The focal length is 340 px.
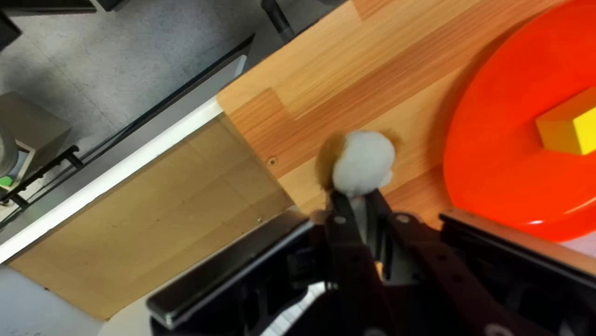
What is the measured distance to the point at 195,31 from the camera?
28.04 inches

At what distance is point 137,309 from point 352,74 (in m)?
0.393

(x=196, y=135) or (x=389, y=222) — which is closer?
(x=389, y=222)

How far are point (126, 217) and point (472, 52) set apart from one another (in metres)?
0.358

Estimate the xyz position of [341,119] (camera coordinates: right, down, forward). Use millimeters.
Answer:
(31, -35, 245)

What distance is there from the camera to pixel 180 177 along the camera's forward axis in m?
0.350

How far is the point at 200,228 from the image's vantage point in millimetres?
399

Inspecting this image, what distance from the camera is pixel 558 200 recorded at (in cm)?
27.3

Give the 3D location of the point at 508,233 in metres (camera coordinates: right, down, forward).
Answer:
(0.072, 0.022, 0.118)

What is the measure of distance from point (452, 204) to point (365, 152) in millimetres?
163

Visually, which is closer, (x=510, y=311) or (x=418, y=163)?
(x=510, y=311)

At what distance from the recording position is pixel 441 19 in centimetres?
22.0

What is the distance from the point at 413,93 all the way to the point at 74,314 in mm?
479

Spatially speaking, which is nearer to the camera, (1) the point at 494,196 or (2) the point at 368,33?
(2) the point at 368,33

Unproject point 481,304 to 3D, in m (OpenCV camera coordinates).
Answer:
(0.042, 0.031, 0.078)

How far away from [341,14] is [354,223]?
14.5cm

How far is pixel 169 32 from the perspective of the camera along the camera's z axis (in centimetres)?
71.1

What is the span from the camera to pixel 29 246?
37.9cm

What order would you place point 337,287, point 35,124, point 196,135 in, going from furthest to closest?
point 35,124
point 196,135
point 337,287

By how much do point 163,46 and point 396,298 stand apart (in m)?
0.763

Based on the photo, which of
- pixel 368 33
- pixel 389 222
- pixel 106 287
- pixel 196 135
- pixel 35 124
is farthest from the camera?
pixel 35 124

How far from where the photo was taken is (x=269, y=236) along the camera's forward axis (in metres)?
0.113

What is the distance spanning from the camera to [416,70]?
233 millimetres
